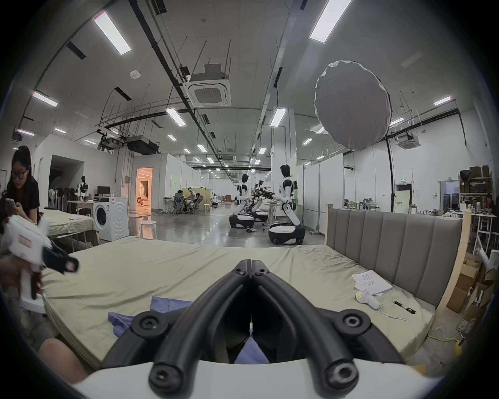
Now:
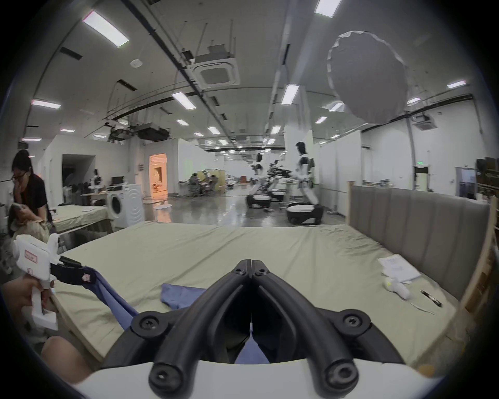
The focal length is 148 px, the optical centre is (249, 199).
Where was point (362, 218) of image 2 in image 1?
[338, 238]
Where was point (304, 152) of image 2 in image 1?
[288, 174]
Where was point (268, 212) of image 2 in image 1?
[251, 232]
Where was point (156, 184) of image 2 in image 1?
[141, 198]
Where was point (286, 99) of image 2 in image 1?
[274, 121]
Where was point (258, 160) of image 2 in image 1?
[243, 180]
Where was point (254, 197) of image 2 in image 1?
[237, 216]
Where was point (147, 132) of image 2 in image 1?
[137, 144]
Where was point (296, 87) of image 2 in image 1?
[285, 110]
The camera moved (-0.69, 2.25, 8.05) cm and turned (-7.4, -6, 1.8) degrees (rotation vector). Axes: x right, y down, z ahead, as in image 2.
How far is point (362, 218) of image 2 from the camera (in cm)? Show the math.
In image 1: (338, 238)
Lens distortion: too large to triangulate
Depth by eye ≈ 87.1 cm
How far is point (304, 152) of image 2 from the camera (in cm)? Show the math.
In image 1: (288, 174)
Lens distortion: small
With the camera's turn undone = (288, 174) rotated by (7.4, 6, -1.8) degrees = (306, 151)
Disparity in x = 306 - 304 = 2 px, too small to triangulate
Depth by eye ≈ 261.2 cm
